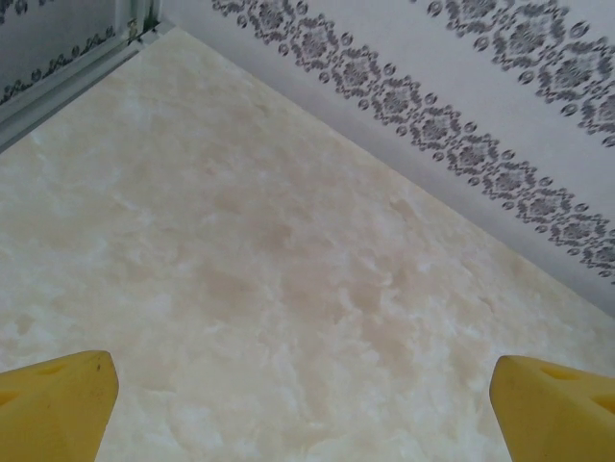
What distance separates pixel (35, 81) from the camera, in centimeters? 39.9 centimeters.
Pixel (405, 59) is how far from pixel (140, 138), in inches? 11.7 inches.
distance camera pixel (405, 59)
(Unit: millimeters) 420 millimeters.
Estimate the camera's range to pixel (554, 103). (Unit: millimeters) 397 millimeters.
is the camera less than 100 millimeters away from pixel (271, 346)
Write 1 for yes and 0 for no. 0
